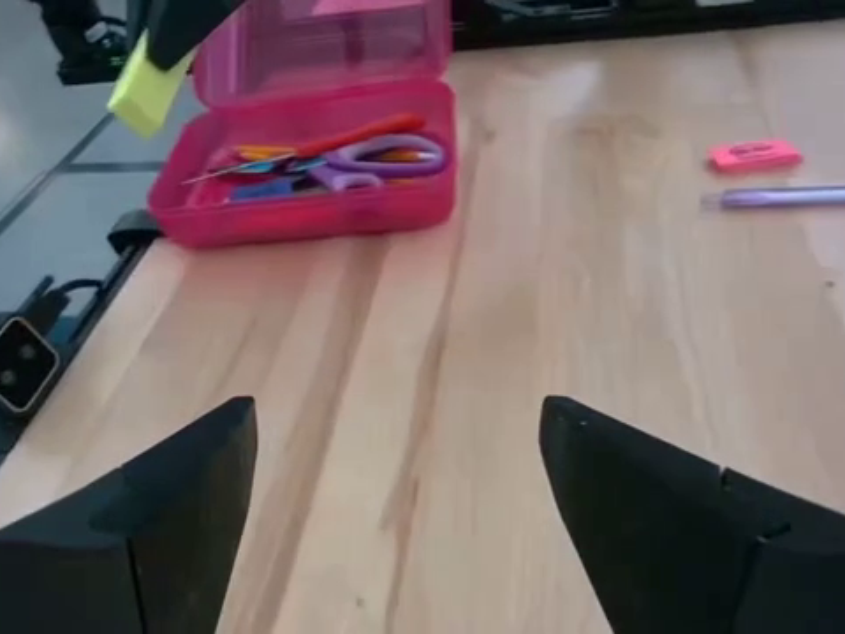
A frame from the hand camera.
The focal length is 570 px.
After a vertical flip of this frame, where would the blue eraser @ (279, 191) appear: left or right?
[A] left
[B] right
A
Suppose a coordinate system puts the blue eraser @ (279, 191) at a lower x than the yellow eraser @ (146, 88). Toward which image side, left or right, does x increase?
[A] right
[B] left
B
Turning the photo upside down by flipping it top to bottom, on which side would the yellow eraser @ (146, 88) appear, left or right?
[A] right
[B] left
B
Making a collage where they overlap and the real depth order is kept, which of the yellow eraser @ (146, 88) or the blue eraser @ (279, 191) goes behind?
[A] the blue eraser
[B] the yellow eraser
A
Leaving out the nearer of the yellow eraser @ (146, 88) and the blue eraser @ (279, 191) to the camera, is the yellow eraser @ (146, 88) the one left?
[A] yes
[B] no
B
